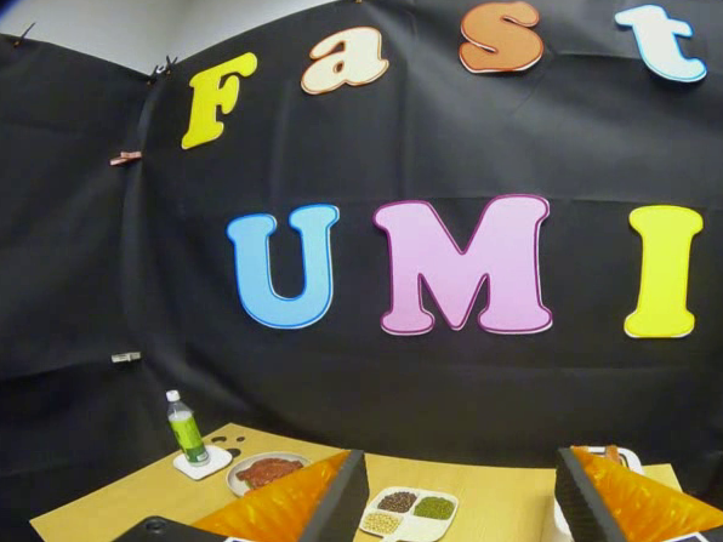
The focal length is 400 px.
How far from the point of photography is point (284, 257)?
936 mm

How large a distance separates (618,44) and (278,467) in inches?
49.52

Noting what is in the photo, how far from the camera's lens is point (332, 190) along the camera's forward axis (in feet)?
2.838

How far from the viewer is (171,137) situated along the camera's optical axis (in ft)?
3.613

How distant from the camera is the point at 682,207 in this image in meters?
0.561

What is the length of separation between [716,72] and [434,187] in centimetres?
69.6

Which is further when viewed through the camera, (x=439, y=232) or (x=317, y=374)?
(x=317, y=374)

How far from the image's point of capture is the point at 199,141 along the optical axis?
3.410ft

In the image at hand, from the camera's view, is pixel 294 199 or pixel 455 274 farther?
pixel 294 199

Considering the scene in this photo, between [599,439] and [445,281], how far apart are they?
1.714 ft

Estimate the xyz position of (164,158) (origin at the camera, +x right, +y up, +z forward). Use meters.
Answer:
(-0.653, 0.410, 1.118)

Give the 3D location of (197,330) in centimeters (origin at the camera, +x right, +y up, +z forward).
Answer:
(-50.4, -18.8, 111.9)

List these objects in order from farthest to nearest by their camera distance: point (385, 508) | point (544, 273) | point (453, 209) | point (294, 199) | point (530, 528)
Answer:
point (294, 199), point (453, 209), point (544, 273), point (385, 508), point (530, 528)

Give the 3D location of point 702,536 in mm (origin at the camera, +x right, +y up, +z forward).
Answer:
(70, -69, 43)

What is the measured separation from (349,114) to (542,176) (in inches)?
17.67

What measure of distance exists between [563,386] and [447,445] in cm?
31.5

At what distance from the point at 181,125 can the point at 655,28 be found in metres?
1.285

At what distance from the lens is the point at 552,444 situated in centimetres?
71.0

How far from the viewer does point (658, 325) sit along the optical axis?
1.982 feet

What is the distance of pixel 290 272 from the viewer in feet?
3.058

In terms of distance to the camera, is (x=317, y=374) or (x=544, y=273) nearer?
(x=544, y=273)

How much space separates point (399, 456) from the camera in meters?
0.868

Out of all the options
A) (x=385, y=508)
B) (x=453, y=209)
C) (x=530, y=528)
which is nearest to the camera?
(x=530, y=528)
